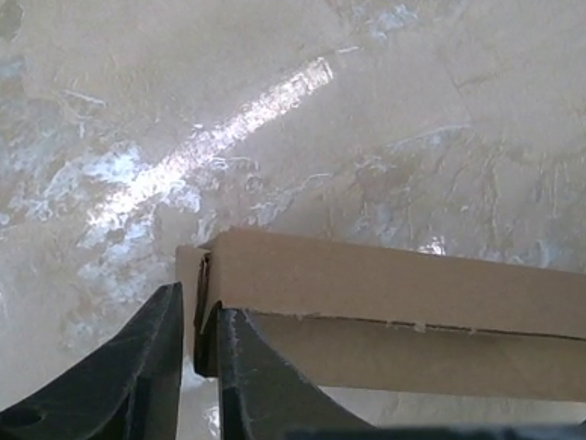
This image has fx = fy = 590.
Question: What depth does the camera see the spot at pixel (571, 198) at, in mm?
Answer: roughly 329 mm

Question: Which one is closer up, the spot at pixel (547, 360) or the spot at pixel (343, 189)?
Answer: the spot at pixel (547, 360)

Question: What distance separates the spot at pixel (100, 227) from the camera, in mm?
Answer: roughly 269 mm

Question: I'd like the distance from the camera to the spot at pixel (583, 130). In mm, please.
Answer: roughly 335 mm

